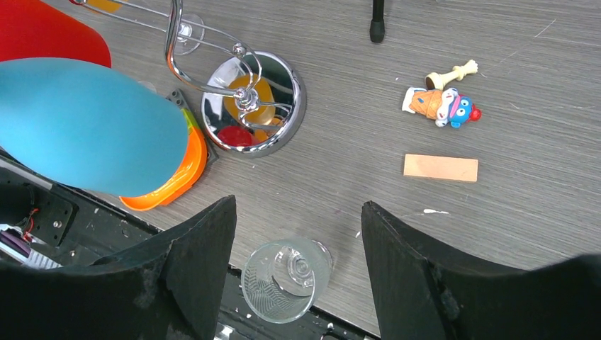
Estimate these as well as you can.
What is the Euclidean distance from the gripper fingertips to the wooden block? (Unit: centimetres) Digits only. 23.8
